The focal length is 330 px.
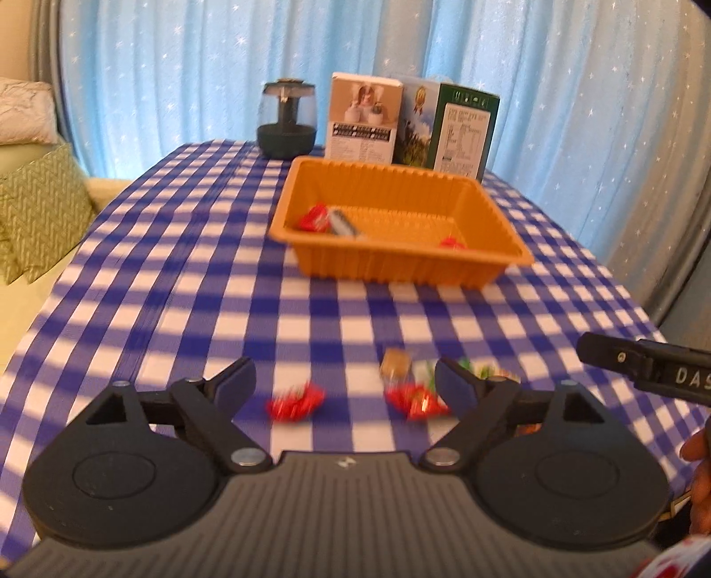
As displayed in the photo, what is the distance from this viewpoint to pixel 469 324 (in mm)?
319

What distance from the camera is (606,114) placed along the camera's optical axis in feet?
2.132

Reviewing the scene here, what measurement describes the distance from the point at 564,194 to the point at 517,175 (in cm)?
17.3

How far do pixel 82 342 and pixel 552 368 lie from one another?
45.5 centimetres

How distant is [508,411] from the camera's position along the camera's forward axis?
0.076 metres

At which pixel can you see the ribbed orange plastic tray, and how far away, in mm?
(400,262), 328 mm

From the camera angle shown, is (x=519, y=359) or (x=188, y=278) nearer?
(x=519, y=359)

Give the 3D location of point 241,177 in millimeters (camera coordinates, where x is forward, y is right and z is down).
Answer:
(547, -185, -185)

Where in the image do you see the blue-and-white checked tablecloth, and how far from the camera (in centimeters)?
[178,289], 30.8 centimeters

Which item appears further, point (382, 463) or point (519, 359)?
point (519, 359)

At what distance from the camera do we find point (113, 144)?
982mm

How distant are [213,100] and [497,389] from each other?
1083 mm

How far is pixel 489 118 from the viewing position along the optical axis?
51.2cm

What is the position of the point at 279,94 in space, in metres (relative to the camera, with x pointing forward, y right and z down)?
(0.577, -0.131, -0.371)

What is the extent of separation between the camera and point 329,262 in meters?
0.332

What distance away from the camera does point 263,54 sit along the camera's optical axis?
2.468 feet

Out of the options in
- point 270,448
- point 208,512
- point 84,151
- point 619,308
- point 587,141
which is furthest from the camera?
point 84,151

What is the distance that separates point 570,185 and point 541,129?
200 millimetres

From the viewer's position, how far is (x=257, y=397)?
0.230m
